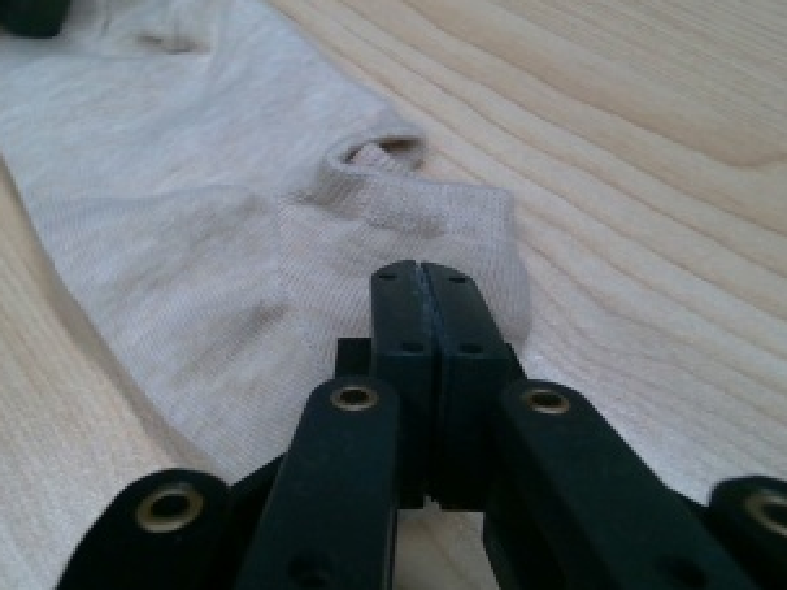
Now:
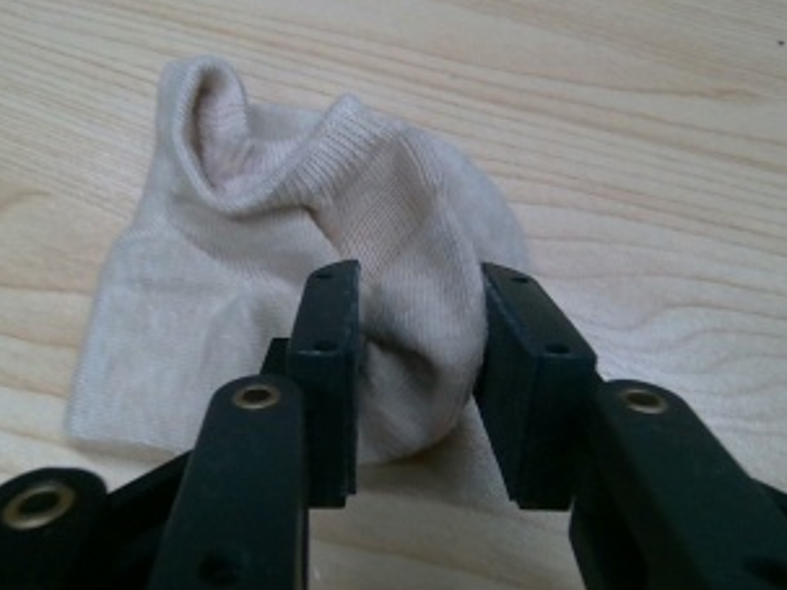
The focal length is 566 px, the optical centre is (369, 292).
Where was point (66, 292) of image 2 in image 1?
out of view
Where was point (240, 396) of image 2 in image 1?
on the gripper
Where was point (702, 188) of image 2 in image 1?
out of view
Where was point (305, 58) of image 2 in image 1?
out of view
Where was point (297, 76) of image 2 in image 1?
out of view
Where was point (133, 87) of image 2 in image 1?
out of view
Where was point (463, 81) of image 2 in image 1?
out of view
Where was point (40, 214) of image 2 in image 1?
out of view
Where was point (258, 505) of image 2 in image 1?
on the gripper
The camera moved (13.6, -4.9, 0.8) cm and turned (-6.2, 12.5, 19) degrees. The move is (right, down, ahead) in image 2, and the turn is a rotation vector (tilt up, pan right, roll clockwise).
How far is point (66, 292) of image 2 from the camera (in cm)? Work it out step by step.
Same point in image 1: out of view, so can't triangulate
Depth by eye ~ 12.7 cm
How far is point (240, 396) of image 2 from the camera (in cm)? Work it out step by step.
Same point in image 1: it moves with the camera, so can't triangulate
Depth by eye ~ 7.1 cm
